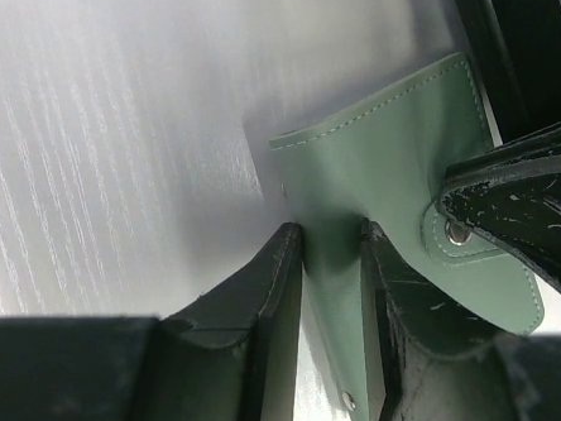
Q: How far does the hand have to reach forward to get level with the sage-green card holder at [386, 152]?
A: 1.9 centimeters
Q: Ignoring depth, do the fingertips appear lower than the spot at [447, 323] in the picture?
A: no
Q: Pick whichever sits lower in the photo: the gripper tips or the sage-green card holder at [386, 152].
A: the gripper tips
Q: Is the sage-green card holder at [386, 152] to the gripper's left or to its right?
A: right
